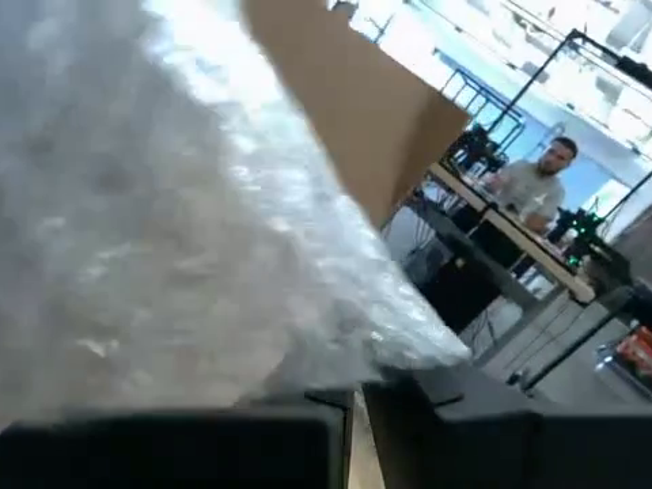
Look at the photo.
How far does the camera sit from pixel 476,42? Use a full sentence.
Pixel 476,42 lies at roughly 4.081 m from the camera.
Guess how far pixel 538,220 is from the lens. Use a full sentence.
Pixel 538,220 lies at roughly 2.994 m from the camera.
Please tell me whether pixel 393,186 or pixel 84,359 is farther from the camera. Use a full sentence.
In this photo, of pixel 393,186 and pixel 84,359, the more distant one is pixel 393,186.
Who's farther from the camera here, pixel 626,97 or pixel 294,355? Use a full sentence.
Between pixel 626,97 and pixel 294,355, the object deeper in the scene is pixel 626,97.
